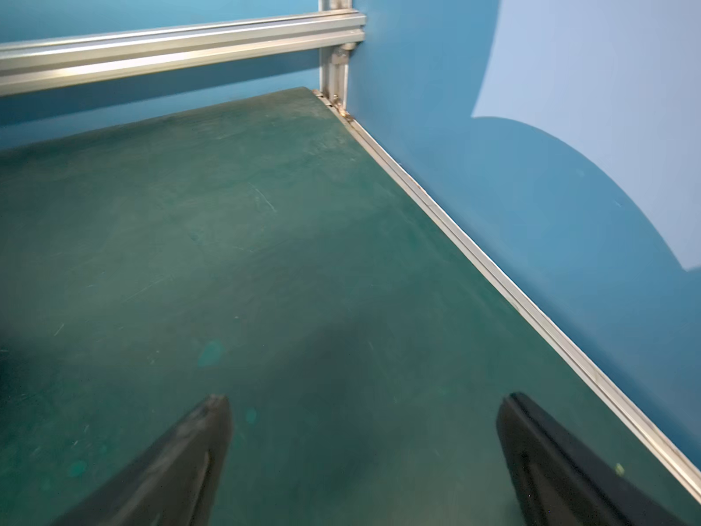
Tell me the distance from the camera to point (15,488).
around 18.0cm
What's the z-distance of point (175,346) from the camera?
around 23.0cm
Which of point (355,164) and point (491,410) is at the greater distance from the camera?
point (355,164)
Which is the closer of the two, point (586,465) or point (85,295)?
point (586,465)
how far away is point (649,339) from the camera in this shot
around 24.8cm
